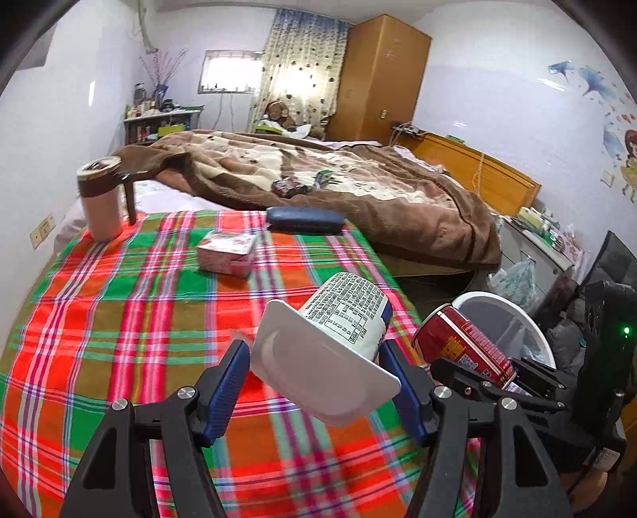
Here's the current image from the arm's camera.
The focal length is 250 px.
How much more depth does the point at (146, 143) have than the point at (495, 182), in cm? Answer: 41 centimetres.
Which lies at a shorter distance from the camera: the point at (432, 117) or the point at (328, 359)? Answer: The point at (328, 359).
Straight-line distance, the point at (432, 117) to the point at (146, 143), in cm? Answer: 256 centimetres.
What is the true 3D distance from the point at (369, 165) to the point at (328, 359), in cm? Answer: 149 centimetres.
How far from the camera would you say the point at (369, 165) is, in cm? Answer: 136 centimetres.
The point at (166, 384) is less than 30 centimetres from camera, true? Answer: Yes.
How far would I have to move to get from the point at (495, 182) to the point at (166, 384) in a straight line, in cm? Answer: 173 centimetres.
